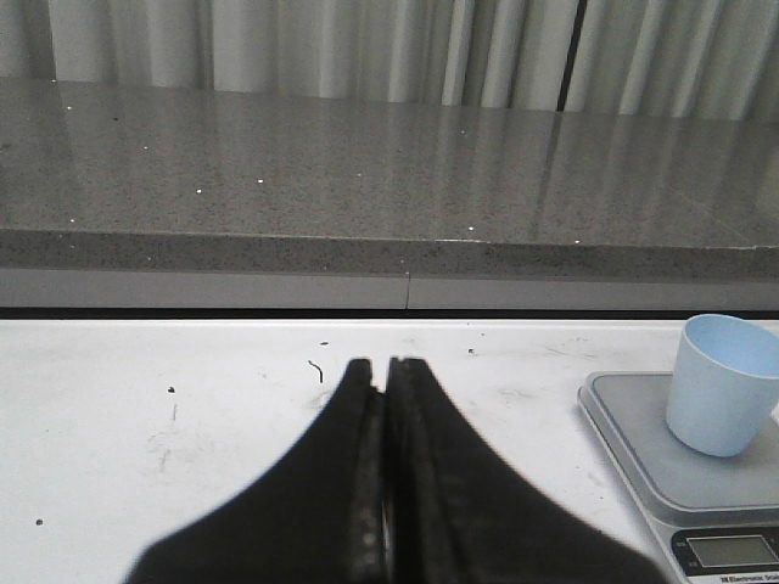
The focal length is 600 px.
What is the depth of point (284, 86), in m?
1.141
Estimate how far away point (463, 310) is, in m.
0.646
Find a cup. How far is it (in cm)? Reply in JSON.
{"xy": [723, 396], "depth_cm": 40.5}
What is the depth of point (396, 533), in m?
0.089
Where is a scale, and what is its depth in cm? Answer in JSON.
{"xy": [710, 507], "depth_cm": 39.7}
